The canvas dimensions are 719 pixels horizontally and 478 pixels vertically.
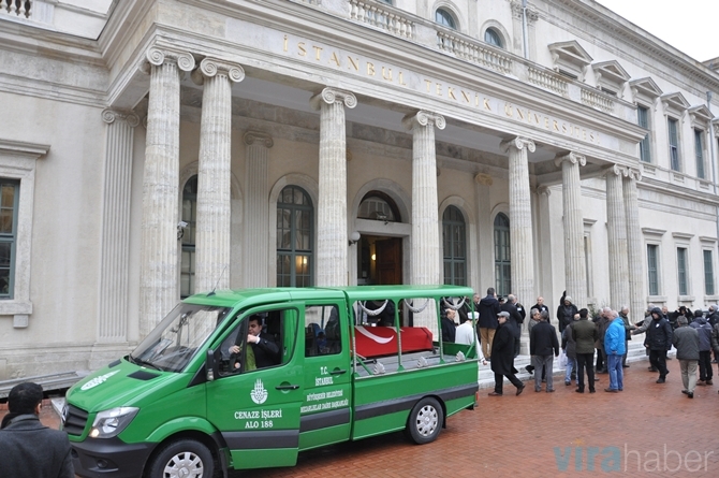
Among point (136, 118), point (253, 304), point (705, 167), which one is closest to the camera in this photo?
point (253, 304)

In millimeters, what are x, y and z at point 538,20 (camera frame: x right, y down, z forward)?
(7020, -8559, 21016)

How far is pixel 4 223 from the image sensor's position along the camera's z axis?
11.4 m

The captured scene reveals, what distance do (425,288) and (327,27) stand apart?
652 cm

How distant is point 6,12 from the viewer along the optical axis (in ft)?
38.3

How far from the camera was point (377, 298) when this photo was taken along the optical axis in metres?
7.36

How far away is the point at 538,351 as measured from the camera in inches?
444

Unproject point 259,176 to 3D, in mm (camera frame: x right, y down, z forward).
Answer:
(-2666, -1654, 14211)

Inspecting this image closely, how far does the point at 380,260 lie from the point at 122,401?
44.7ft

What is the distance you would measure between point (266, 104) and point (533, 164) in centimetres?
1128

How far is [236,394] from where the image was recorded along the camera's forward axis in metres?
5.78

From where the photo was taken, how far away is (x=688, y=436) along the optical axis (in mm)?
7898

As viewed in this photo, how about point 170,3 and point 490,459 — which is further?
point 170,3

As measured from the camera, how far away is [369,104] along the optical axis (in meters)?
13.0

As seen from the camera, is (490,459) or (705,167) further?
(705,167)

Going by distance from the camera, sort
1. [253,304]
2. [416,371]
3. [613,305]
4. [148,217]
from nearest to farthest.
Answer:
[253,304], [416,371], [148,217], [613,305]

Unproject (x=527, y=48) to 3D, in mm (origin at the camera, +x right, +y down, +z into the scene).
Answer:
(6333, -7163, 20172)

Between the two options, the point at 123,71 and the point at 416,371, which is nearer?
the point at 416,371

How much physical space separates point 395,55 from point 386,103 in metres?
1.15

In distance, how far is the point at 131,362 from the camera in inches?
249

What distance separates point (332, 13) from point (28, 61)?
670 cm

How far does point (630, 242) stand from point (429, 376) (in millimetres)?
14452

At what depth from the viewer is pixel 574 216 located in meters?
17.0
